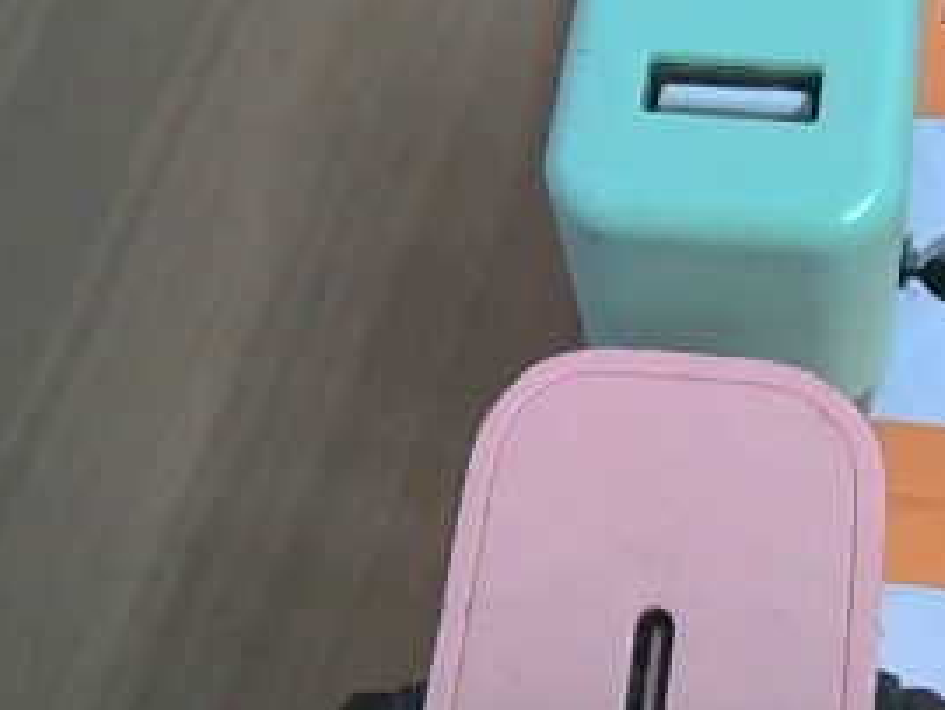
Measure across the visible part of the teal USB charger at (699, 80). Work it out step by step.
Physical span ≈ 2.5 cm
Opposite edges: (566, 67), (915, 101)
Span in the image = sqrt((915 - 566)^2 + (101 - 67)^2) = 351 px
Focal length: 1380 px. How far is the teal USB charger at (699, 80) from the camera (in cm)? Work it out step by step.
Distance from the camera = focal length * physical span / span in the image = 1380 * 2.5 / 351 = 9.8 cm
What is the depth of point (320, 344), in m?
0.17
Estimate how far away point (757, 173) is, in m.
0.10
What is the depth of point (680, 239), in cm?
9.5
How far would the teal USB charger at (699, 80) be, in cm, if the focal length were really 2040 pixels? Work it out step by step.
Distance from the camera = focal length * physical span / span in the image = 2040 * 2.5 / 351 = 14.5 cm
